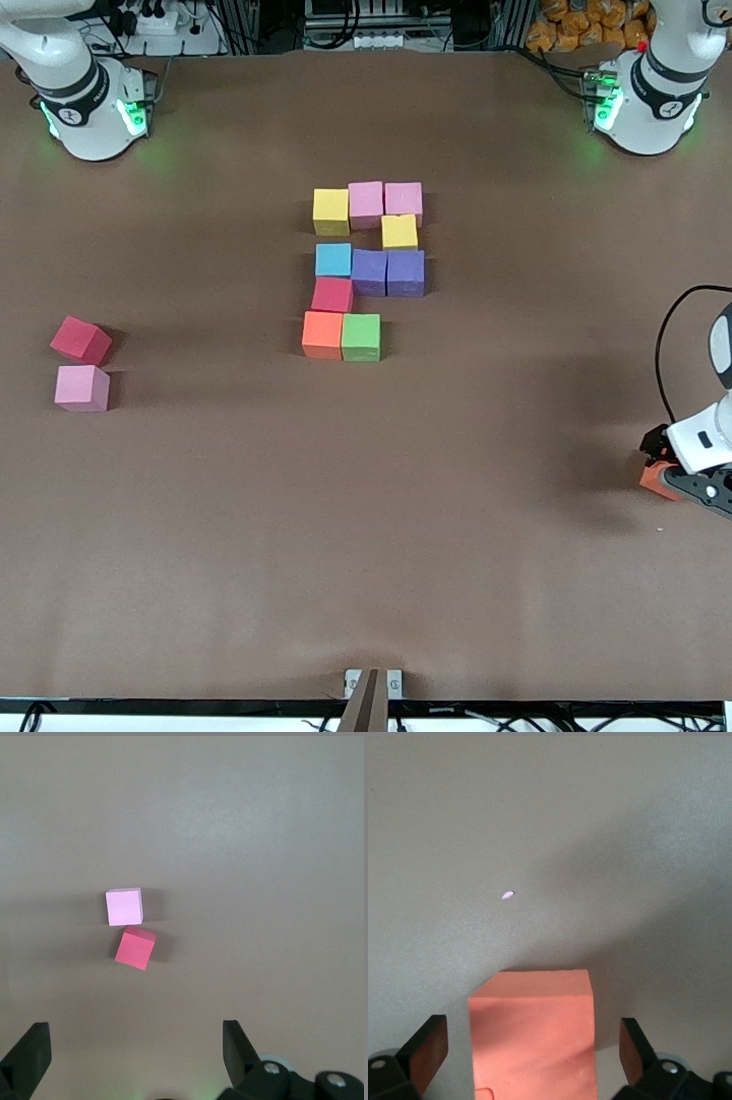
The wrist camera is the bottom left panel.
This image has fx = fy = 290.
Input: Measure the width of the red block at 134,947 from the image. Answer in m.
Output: 0.061 metres.
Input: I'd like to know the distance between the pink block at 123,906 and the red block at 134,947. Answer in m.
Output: 0.080 metres.
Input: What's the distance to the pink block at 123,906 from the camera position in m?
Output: 0.525 metres.
